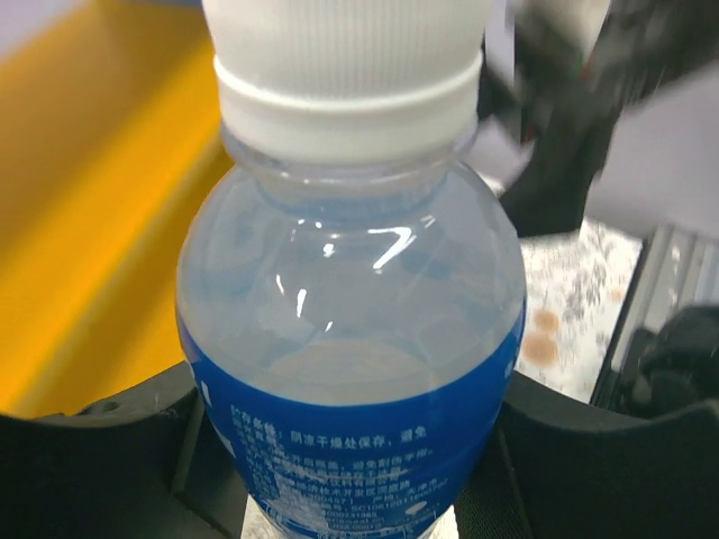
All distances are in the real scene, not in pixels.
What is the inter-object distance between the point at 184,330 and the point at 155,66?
0.328 m

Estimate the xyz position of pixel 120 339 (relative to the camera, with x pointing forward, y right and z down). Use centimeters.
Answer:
(34.2, -18.0, 5.2)

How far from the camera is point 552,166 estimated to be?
22.2 centimetres

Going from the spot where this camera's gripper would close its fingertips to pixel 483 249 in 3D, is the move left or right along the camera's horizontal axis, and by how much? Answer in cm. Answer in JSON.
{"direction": "right", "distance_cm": 2.0}

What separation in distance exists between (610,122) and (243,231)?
20.4cm

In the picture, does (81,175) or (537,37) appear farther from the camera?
(81,175)

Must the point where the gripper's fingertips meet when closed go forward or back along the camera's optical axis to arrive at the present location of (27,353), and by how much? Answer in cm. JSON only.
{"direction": "forward", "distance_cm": 4.2}

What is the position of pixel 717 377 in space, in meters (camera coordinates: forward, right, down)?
(0.338, 0.285, 0.081)

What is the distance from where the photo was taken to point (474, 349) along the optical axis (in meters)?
0.060

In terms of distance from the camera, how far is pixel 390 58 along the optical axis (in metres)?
0.043

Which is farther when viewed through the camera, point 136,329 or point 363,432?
point 136,329

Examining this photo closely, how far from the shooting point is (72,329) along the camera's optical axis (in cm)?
20.2

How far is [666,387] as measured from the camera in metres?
0.370

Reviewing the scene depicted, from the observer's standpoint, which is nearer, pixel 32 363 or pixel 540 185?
pixel 32 363

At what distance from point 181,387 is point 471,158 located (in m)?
0.676

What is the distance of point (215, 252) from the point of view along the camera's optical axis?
0.211ft

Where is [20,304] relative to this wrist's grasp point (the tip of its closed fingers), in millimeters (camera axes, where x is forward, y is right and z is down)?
(56, -155, -3)

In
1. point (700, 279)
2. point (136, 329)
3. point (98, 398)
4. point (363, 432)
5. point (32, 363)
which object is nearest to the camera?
point (363, 432)

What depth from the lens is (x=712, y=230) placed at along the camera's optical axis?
57.7cm

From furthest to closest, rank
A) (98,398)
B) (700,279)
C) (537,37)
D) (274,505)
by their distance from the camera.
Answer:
(700,279) → (98,398) → (537,37) → (274,505)

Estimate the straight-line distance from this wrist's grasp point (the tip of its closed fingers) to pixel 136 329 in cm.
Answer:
26.1

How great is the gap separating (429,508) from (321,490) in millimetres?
23

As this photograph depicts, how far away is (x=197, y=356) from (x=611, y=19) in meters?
0.282

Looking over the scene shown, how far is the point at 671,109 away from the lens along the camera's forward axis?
50.7 centimetres

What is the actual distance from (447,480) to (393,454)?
20 mm

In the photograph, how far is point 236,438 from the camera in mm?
70

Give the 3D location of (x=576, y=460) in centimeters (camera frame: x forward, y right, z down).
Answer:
(5.0, 2.6, 2.2)
